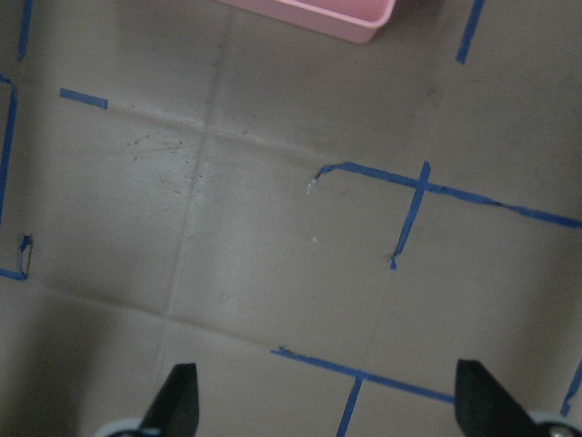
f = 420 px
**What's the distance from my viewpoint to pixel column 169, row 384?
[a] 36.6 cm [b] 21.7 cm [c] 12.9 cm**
[c] 12.9 cm

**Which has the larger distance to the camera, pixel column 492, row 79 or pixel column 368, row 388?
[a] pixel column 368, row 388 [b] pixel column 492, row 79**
[a] pixel column 368, row 388

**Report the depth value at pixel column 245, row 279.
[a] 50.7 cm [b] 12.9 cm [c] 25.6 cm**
[a] 50.7 cm

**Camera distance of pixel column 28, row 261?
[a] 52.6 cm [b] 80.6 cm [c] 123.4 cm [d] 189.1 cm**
[a] 52.6 cm

